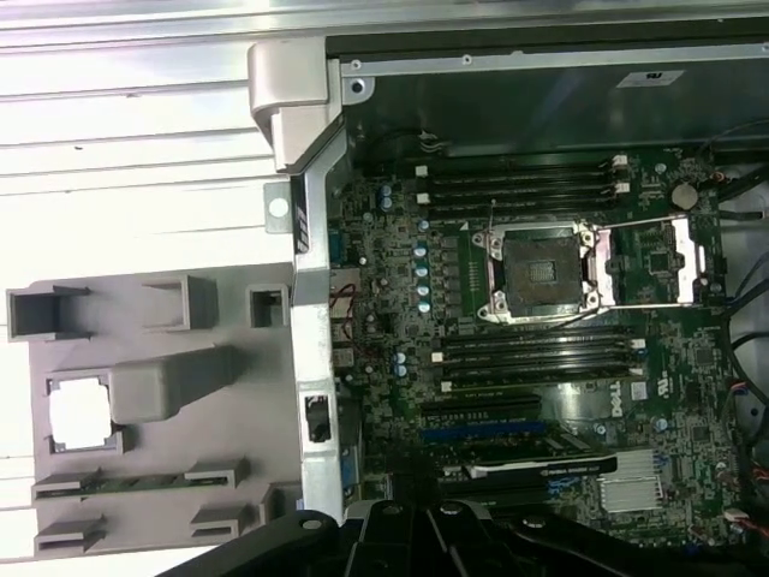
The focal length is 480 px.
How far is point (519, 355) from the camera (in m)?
0.356
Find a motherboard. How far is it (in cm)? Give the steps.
Position in the image: (526, 303)
Opposite edges: (522, 157), (539, 504)
Size in the image = √((539 - 522)² + (504 - 157)²) = 347 px
Physical size ≈ 26.1 cm
Distance = focal length × physical size / size in the image = 480 × 26.1 / 347 = 36.1 cm
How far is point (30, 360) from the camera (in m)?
0.362
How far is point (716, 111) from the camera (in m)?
0.301
